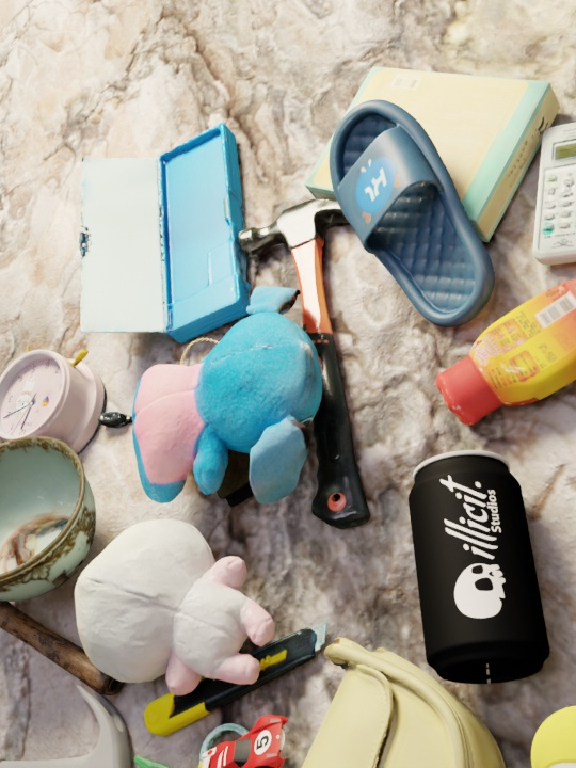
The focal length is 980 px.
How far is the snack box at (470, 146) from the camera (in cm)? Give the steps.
Opposite edges: (348, 106), (535, 154)
Actual size ≈ 17.7 cm
Size in the image = √((535 - 348)² + (154 - 106)²) = 193 px
Distance from the camera = focal length · actual size / size in the image = 980 · 17.7 / 193 = 89.9 cm
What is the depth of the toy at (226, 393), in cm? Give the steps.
Opposite edges: (263, 285), (262, 503)
Actual size ≈ 18.5 cm
Size in the image = √((263 - 262)² + (503 - 285)²) = 218 px
Distance from the camera = focal length · actual size / size in the image = 980 · 18.5 / 218 = 83.2 cm
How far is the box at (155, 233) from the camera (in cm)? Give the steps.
Opposite edges: (188, 140), (186, 342)
Actual size ≈ 21.0 cm
Size in the image = √((188 - 186)² + (342 - 140)²) = 202 px
Distance from the camera = focal length · actual size / size in the image = 980 · 21.0 / 202 = 101.9 cm
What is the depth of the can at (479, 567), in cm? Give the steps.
Opposite edges: (458, 451), (492, 683)
Actual size ≈ 16.3 cm
Size in the image = √((492 - 458)² + (683 - 451)²) = 234 px
Distance from the camera = focal length · actual size / size in the image = 980 · 16.3 / 234 = 68.3 cm
